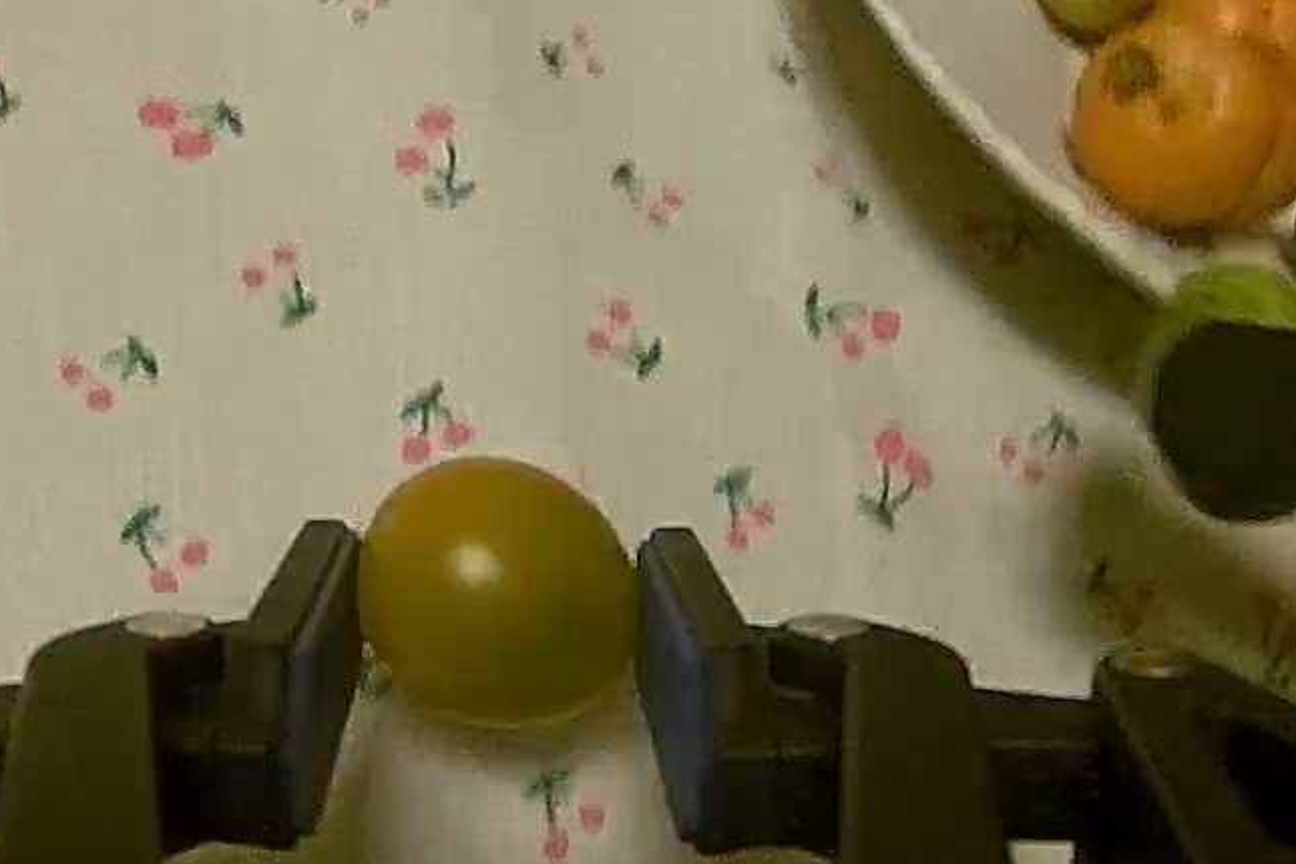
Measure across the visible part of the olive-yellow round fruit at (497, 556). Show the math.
Physical span ≈ 3.0 cm
Opposite edges: (497, 459), (497, 736)
Span in pixels = 736 - 459 = 277 px
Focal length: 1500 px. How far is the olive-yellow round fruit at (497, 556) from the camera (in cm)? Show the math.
Depth = focal length × physical span / span in pixels = 1500 × 3.0 / 277 = 16.2 cm
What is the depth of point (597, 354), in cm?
22.8
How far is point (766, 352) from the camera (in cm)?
23.7
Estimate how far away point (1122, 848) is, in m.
0.084
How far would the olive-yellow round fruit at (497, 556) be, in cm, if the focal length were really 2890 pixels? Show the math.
Depth = focal length × physical span / span in pixels = 2890 × 3.0 / 277 = 31.3 cm
